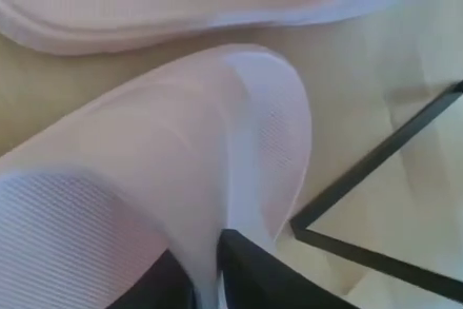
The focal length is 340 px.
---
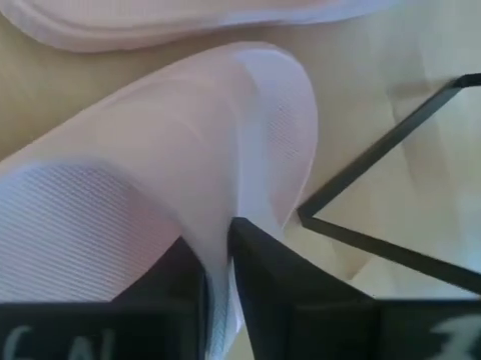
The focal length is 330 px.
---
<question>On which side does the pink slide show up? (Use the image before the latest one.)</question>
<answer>left</answer>
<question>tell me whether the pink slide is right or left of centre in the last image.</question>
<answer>left</answer>
